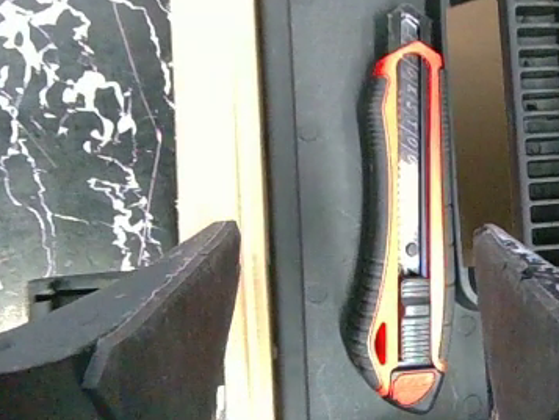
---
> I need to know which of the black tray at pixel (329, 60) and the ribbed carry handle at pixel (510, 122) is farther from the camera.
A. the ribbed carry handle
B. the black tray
B
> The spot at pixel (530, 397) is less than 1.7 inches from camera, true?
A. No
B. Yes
A
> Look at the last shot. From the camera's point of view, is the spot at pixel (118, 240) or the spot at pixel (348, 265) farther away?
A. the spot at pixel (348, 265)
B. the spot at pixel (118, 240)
B
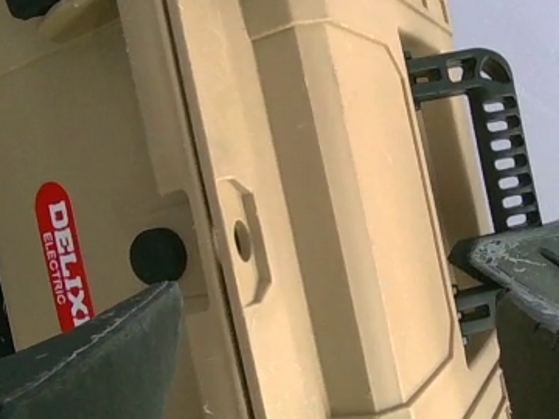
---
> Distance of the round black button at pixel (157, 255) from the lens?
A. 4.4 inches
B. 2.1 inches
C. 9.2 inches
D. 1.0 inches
C
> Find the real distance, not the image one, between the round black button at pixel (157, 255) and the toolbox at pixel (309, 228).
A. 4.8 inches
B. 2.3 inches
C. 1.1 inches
B
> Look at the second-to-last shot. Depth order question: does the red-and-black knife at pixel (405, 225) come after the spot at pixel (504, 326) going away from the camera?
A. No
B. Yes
B
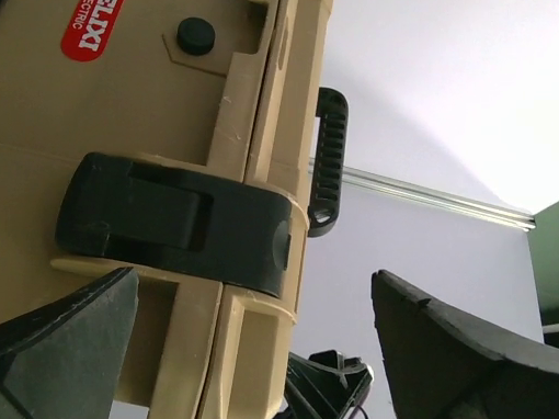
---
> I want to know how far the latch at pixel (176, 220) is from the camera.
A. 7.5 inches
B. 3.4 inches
A
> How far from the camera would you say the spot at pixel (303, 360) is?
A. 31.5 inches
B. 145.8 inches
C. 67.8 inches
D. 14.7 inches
D
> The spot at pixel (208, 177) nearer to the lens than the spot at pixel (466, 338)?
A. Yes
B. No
B
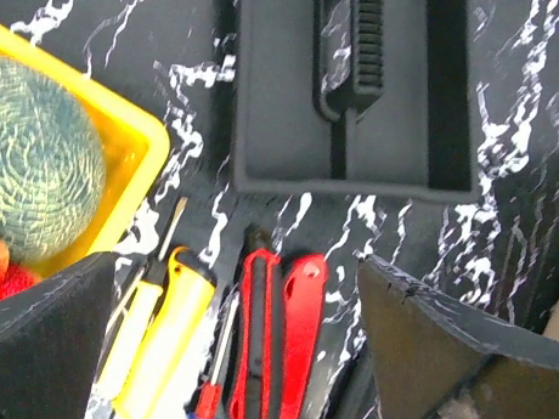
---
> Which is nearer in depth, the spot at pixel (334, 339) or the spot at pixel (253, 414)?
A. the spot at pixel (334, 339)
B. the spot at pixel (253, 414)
B
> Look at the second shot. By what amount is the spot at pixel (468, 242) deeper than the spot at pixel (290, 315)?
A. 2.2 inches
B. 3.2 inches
B
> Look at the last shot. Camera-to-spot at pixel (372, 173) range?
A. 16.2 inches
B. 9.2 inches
A
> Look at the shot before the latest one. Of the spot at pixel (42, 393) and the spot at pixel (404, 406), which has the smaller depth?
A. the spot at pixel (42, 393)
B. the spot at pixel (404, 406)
A
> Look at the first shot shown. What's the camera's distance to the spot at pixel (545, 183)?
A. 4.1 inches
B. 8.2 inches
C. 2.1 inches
B
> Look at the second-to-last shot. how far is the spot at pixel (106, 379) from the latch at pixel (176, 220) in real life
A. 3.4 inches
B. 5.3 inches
A
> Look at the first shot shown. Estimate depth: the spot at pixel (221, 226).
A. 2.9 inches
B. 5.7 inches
B
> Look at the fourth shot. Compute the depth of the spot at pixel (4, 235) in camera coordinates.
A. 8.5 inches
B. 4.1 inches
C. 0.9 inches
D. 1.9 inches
A
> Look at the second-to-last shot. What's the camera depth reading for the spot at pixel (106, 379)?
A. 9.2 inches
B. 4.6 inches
B
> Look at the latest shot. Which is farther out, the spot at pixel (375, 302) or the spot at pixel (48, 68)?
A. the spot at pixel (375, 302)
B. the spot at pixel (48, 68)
B
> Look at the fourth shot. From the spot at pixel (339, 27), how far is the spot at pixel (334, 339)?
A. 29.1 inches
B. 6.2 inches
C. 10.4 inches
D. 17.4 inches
C
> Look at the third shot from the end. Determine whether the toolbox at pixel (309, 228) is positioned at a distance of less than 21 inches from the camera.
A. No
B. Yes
B
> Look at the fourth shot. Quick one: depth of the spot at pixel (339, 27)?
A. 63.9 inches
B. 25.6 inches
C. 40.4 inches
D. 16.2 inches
D
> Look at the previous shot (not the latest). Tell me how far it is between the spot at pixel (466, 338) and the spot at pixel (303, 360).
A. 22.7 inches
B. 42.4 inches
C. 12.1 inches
C
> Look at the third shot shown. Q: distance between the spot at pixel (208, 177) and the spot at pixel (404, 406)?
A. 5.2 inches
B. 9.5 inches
A
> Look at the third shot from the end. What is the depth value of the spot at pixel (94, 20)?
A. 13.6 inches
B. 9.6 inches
B
